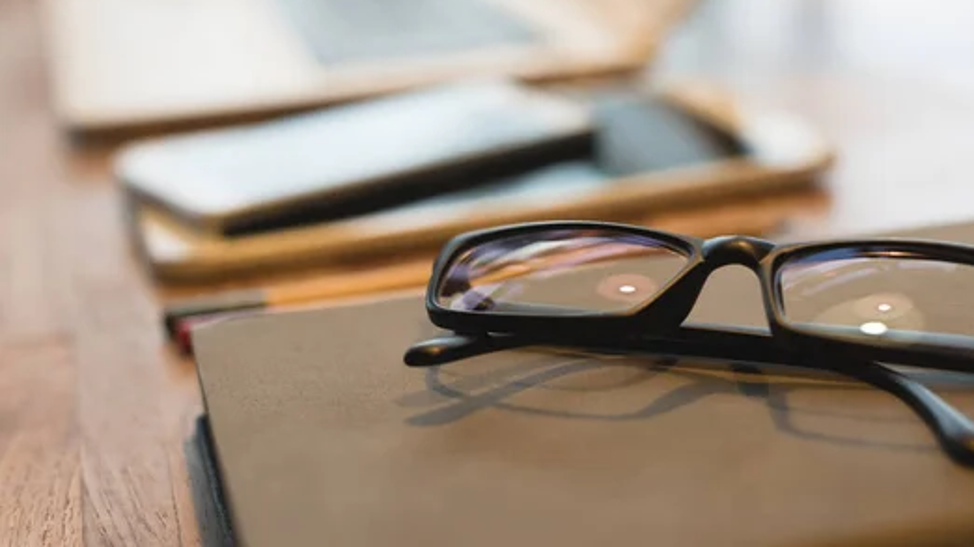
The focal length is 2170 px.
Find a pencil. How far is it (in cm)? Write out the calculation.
Position in the image: (417, 275)
Edges: (165, 314), (775, 213)
Apparent size = √((775 − 165)² + (314 − 213)²) = 618 px
Actual size ≈ 15.6 cm
Depth = focal length × actual size / apparent size = 2170 × 15.6 / 618 = 54.8 cm
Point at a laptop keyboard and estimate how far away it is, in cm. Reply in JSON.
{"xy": [389, 14], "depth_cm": 88.5}
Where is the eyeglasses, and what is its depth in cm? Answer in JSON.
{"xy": [797, 307], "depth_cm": 43.8}
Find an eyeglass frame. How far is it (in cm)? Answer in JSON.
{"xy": [780, 338], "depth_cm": 42.7}
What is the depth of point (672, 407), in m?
0.43
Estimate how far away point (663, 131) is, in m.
0.65
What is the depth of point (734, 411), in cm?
42.4
